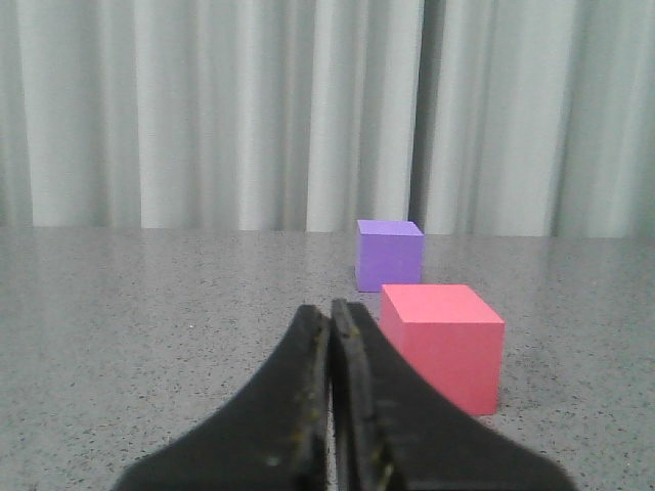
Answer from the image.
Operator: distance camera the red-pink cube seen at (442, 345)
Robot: ~11.4 inches
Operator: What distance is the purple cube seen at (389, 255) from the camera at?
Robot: ~19.1 inches
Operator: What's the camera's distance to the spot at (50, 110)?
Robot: ~26.0 inches
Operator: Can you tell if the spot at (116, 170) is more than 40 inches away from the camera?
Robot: no
